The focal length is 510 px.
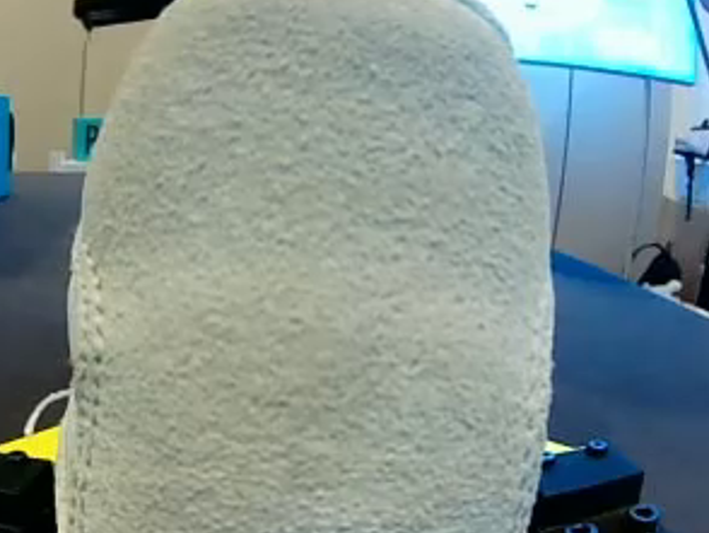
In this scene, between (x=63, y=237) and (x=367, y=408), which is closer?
(x=367, y=408)

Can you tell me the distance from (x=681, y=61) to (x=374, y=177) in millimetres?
2065

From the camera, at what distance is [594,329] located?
30.6 centimetres

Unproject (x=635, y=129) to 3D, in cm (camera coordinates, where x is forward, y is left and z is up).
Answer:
(236.7, -152.9, 69.0)

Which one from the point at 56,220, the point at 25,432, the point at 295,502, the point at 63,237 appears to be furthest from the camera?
the point at 56,220

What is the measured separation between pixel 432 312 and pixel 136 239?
3.3 cm

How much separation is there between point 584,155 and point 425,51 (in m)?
2.688

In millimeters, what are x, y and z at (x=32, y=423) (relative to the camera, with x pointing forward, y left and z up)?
(151, 113, -60)

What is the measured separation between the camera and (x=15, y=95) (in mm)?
2014

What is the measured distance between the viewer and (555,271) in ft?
1.450

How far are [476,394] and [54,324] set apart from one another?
0.251m

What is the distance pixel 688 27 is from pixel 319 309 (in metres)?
2.115

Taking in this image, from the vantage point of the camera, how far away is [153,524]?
49 millimetres

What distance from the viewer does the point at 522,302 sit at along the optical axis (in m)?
0.059

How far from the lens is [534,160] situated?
2.43 inches

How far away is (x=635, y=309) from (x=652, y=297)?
0.048 meters

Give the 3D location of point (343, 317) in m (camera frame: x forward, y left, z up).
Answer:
(0.052, 0.001, -0.005)

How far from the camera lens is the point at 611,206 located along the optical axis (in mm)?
2493

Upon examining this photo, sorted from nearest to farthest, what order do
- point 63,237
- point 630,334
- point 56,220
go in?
point 630,334, point 63,237, point 56,220

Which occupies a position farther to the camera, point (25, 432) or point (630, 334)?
point (630, 334)

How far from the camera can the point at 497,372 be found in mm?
56

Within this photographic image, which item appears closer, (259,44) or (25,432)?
(259,44)

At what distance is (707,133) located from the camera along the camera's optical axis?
7.724 feet
